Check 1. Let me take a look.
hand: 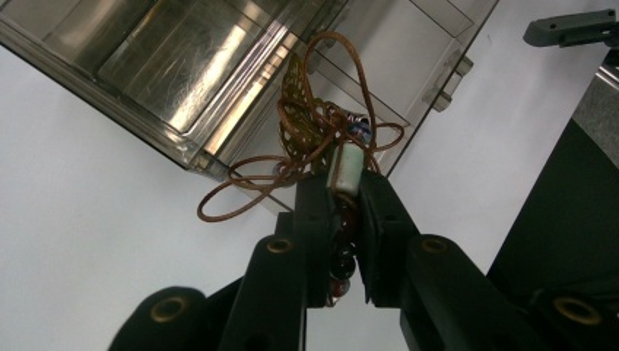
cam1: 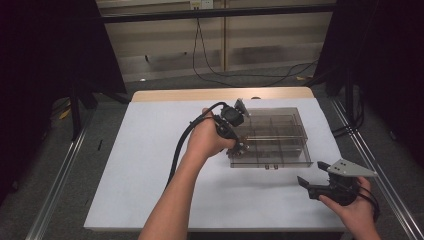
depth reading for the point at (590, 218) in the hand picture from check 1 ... 373 mm
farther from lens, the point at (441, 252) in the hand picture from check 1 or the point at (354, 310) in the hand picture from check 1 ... the point at (354, 310) in the hand picture from check 1
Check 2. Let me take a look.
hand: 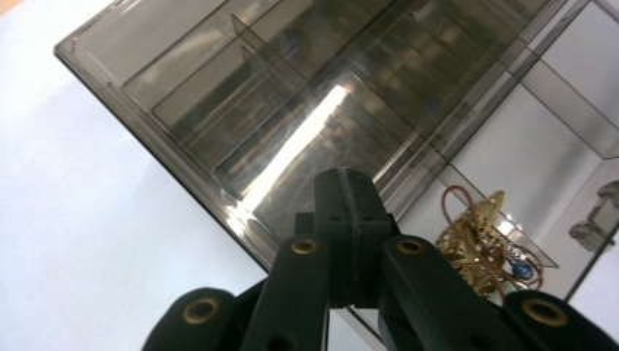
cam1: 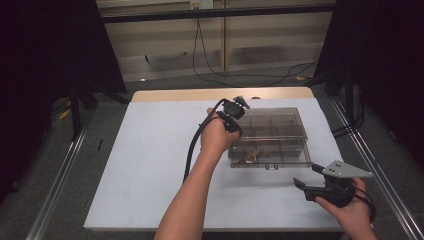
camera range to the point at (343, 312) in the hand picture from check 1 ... 242 mm
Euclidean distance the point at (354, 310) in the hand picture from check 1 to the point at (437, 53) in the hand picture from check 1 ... 221 mm
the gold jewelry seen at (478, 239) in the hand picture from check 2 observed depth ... 133 mm
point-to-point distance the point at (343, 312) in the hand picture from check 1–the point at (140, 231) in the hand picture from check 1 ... 160 mm
